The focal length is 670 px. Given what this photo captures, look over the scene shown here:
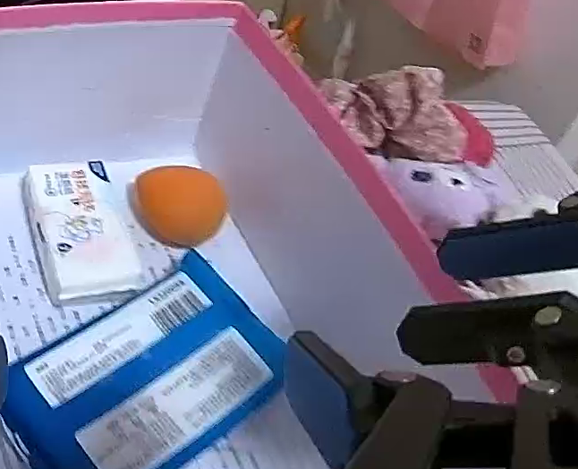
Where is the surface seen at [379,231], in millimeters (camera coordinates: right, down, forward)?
(37, -1, 269)

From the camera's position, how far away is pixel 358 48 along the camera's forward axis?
1305 millimetres

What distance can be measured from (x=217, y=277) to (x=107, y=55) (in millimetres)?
118

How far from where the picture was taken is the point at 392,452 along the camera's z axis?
0.081m

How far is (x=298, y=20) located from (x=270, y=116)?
0.954 m

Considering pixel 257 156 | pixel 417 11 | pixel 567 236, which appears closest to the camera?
pixel 567 236

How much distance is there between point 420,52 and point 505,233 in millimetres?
1025

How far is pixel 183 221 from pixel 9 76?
0.111m

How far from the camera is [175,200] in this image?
1.081 feet

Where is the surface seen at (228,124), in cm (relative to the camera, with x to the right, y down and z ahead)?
(-3.1, -5.8, 34.9)

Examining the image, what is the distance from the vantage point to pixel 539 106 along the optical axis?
3.249ft

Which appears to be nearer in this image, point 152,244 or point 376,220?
point 376,220

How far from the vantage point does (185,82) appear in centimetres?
34.2

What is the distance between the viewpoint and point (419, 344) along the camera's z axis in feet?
0.590

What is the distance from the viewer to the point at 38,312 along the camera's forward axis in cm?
28.9

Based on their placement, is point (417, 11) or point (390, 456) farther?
point (417, 11)

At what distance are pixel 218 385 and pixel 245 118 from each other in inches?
5.32

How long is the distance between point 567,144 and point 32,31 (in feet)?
2.963

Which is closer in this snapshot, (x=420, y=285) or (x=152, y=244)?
(x=420, y=285)

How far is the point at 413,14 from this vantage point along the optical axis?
1070 mm

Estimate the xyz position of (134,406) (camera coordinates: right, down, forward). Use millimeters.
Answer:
(-61, 71, 262)

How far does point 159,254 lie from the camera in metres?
0.335

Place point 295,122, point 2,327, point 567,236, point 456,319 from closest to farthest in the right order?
point 456,319 < point 567,236 < point 2,327 < point 295,122
